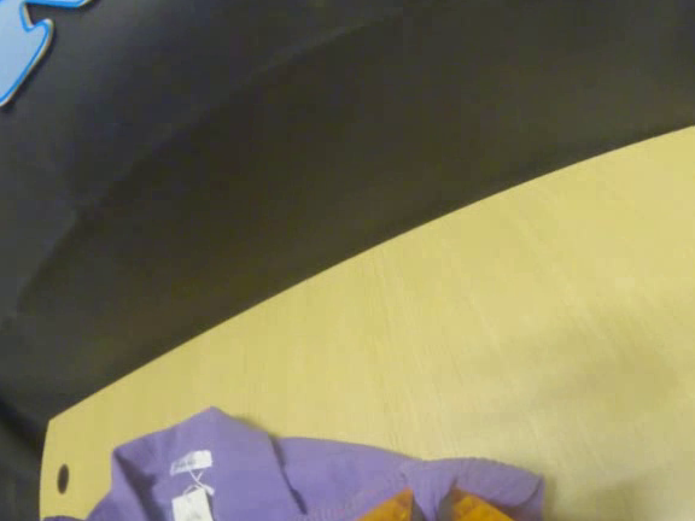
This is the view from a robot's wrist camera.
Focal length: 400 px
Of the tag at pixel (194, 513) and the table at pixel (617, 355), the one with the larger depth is the tag.
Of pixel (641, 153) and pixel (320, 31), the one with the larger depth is pixel (641, 153).
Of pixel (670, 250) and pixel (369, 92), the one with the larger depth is pixel (369, 92).
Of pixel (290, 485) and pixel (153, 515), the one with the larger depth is pixel (153, 515).
